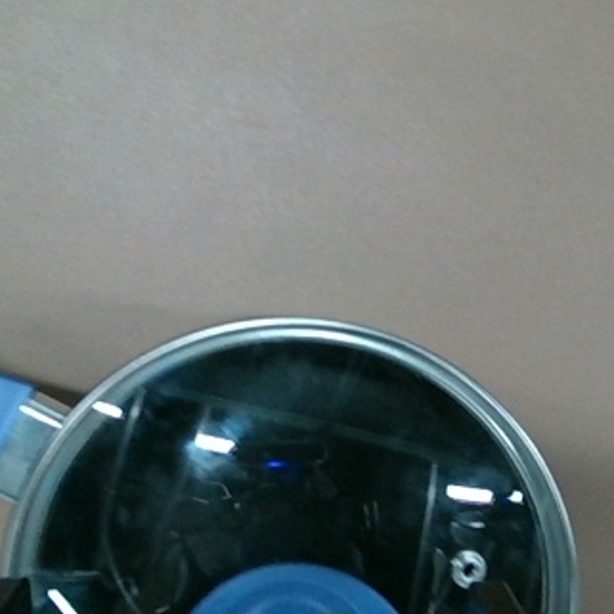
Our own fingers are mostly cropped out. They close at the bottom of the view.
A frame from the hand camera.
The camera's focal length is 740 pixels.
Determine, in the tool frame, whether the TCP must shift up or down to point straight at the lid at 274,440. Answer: The gripper should go up.
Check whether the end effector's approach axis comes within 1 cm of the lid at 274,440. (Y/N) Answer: N
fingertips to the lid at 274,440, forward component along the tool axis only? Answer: 5.5 cm from the fingertips.
